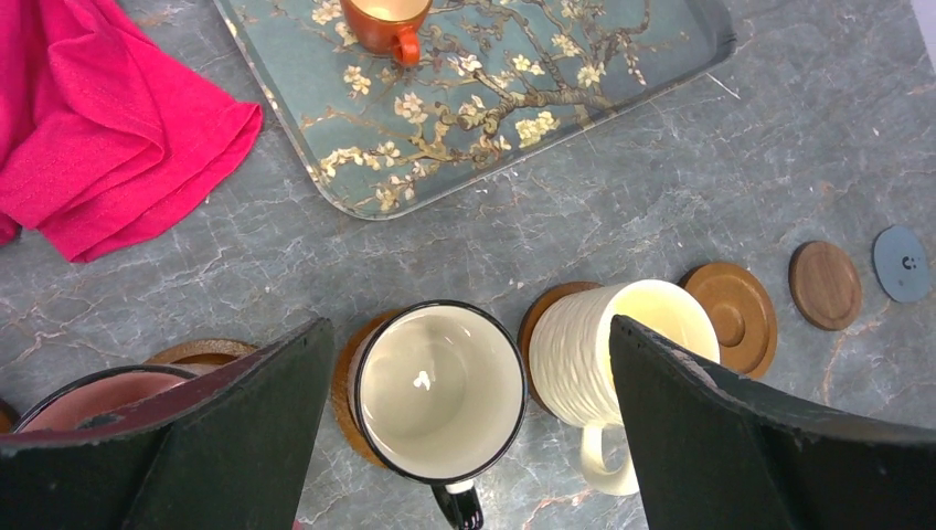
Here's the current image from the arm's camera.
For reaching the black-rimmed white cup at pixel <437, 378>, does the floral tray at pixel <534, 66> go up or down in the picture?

down

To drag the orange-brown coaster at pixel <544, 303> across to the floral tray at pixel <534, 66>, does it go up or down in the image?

up

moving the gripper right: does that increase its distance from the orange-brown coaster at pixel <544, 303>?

No

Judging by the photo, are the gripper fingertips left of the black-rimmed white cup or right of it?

right

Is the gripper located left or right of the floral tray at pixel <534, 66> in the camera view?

left

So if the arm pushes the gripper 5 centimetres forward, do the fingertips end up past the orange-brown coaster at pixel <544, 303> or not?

No

